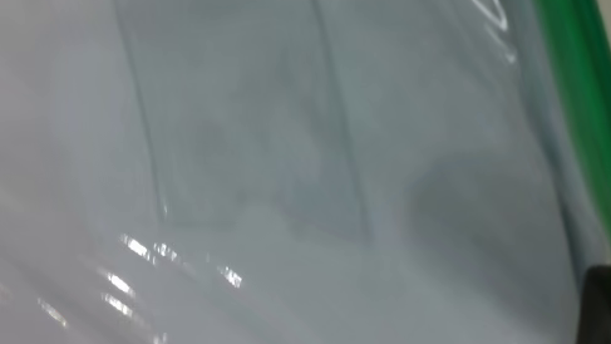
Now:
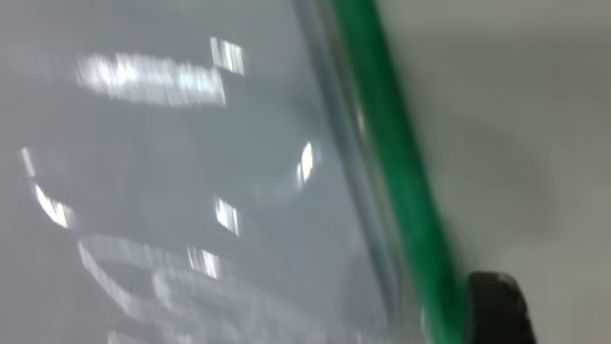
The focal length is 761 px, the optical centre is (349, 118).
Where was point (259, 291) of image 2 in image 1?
out of view
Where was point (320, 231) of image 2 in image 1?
out of view
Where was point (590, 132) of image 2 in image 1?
out of view
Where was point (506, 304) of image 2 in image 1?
on the gripper
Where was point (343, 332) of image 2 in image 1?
out of view
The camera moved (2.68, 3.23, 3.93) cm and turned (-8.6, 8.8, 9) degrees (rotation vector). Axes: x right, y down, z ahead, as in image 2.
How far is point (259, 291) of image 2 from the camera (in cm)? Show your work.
In image 1: out of view, so can't triangulate
Depth ≈ 17.4 cm
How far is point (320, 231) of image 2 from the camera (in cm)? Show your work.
In image 1: out of view, so can't triangulate
Depth ≈ 17.4 cm
